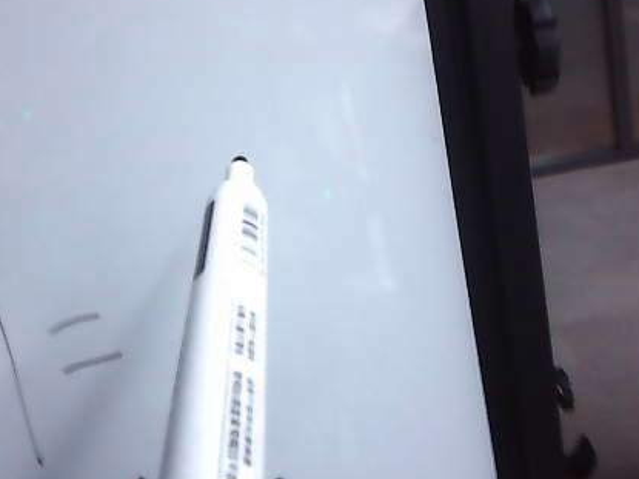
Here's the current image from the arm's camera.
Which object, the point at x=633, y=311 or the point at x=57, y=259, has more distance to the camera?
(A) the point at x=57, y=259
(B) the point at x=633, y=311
B
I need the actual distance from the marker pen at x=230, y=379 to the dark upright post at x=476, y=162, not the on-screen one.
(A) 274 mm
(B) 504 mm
A
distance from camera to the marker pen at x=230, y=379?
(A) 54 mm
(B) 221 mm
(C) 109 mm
C
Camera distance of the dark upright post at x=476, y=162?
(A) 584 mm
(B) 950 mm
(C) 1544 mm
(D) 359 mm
D
